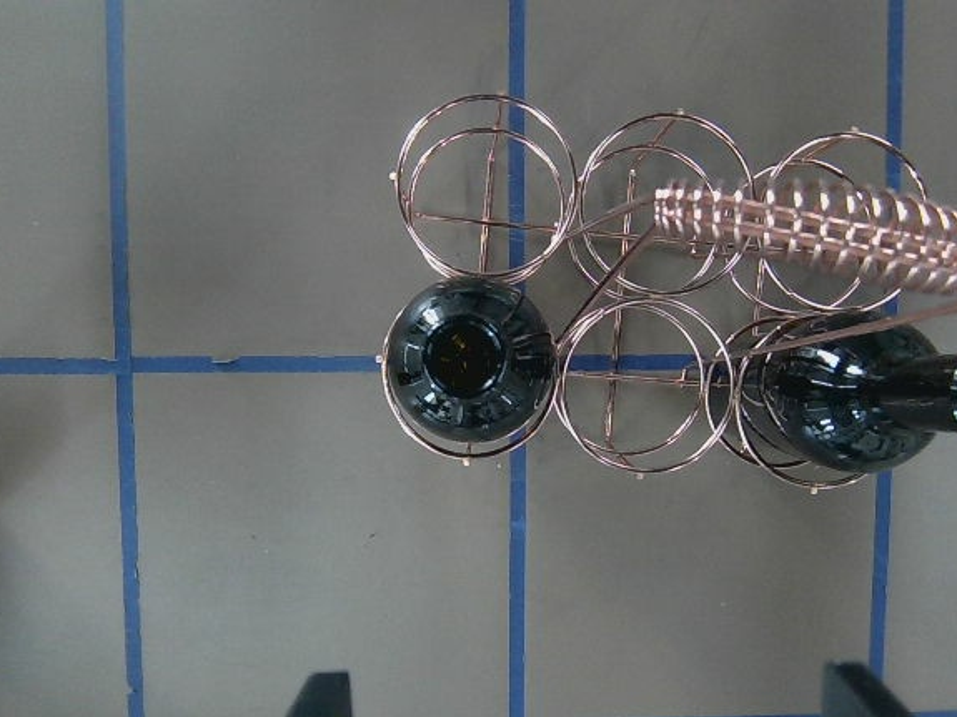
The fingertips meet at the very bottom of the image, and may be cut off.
- Gripper-view vertical move to the slanted handle at (854, 225): up
- the slanted handle at (854, 225) lateral side vs the fingertips: right
- the slanted handle at (854, 225) forward distance from tips along the approach axis: 0.3 inches
- tool tip to the wine basket at (614, 381) along axis: 12.9 inches
- gripper lateral delta to the wine basket at (614, 381): right: 1.7 inches
